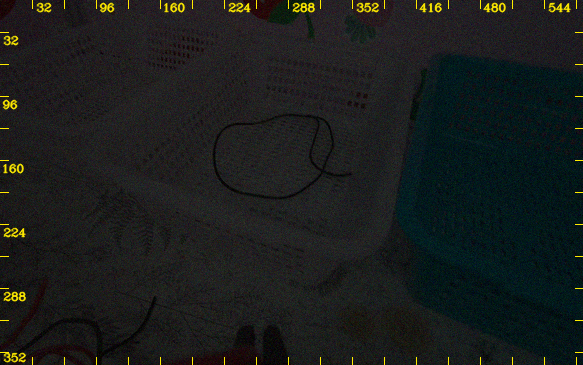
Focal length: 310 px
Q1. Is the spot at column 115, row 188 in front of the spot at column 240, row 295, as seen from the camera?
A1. no

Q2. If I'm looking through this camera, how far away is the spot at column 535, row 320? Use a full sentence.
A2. The spot at column 535, row 320 is at a depth of 23.1 cm.

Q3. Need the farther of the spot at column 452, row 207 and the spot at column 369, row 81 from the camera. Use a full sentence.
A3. Of the spot at column 452, row 207 and the spot at column 369, row 81, the more distant from the viewpoint is the spot at column 369, row 81.

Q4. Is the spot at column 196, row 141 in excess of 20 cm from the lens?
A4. yes

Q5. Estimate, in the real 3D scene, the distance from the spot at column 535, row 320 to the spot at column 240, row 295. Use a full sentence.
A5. The direct distance between the spot at column 535, row 320 and the spot at column 240, row 295 works out to 22.0 cm.

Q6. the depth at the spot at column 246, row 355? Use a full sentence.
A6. The spot at column 246, row 355 has a depth from the camera of 8.1 cm.

